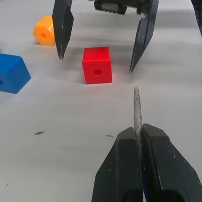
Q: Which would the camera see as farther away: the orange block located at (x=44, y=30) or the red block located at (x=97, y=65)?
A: the orange block
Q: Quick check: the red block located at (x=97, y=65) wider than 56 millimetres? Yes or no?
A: no
